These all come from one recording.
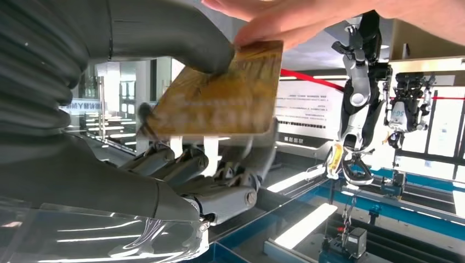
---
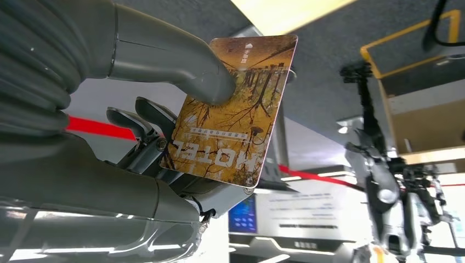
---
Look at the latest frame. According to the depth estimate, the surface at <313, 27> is one hundred sixty-five centimetres from the camera.
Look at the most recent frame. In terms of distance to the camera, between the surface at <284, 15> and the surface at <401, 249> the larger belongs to the surface at <401, 249>.
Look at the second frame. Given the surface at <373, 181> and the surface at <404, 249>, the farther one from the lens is the surface at <373, 181>.
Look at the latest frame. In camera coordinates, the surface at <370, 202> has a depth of one hundred sixty centimetres.
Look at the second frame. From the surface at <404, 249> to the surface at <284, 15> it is one hundred fifty-nine centimetres.
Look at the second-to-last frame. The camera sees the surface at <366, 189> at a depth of four hundred twenty-seven centimetres.
